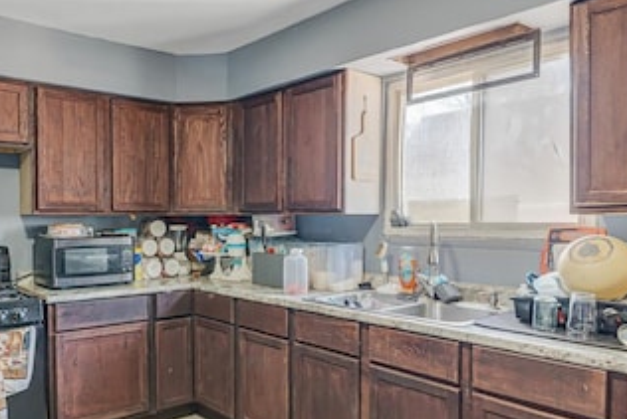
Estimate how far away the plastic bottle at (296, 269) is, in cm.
296.1
